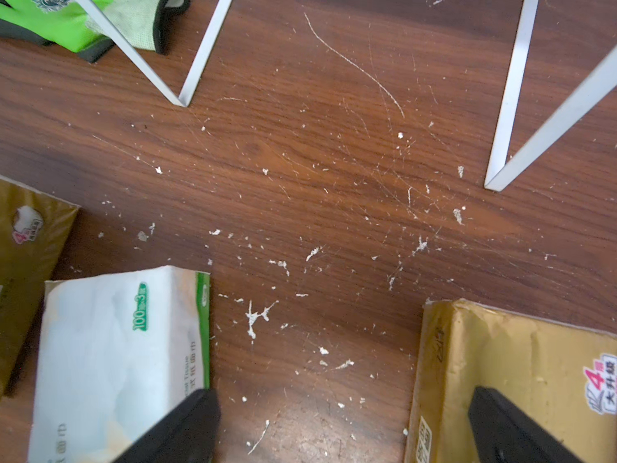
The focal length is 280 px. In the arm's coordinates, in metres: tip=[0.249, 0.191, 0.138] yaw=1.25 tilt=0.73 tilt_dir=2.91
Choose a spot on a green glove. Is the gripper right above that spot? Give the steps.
Green glove: pixel (39, 21)
Where the gripper would land: (352, 364)
Offset right in the picture ~ -0.306 m
Offset up in the picture ~ 0.295 m
Picture right, in the arm's axes = (cos(yaw), sin(yaw)) = (cos(1.25), sin(1.25)) = (0.315, 0.949)
Picture up, in the arm's axes = (-sin(yaw), cos(yaw)) = (-0.949, 0.315)
Move = offset right * picture right + offset up * picture up = -0.306 * (0.315, 0.949) + 0.295 * (-0.949, 0.315) = (-0.376, -0.197) m
New position = tip + move = (0.249, 0.191) + (-0.376, -0.197) = (-0.127, -0.006) m
Length of the move = sqrt((-0.376)**2 + (-0.197)**2) = 0.424 m
Lined up (within 0.02 m)? 0.424 >= 0.02, so no
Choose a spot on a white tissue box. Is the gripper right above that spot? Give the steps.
White tissue box: pixel (124, 326)
Where the gripper would land: (352, 364)
Offset right in the picture ~ -0.139 m
Offset up in the picture ~ 0.024 m
Picture right, in the arm's axes = (cos(yaw), sin(yaw)) = (cos(1.25), sin(1.25)) = (0.315, 0.949)
Picture up, in the arm's axes = (-sin(yaw), cos(yaw)) = (-0.949, 0.315)
Move = offset right * picture right + offset up * picture up = -0.139 * (0.315, 0.949) + 0.024 * (-0.949, 0.315) = (-0.067, -0.124) m
New position = tip + move = (0.249, 0.191) + (-0.067, -0.124) = (0.182, 0.067) m
Length of the move = sqrt((-0.067)**2 + (-0.124)**2) = 0.141 m
Lined up (within 0.02 m)? 0.141 >= 0.02, so no
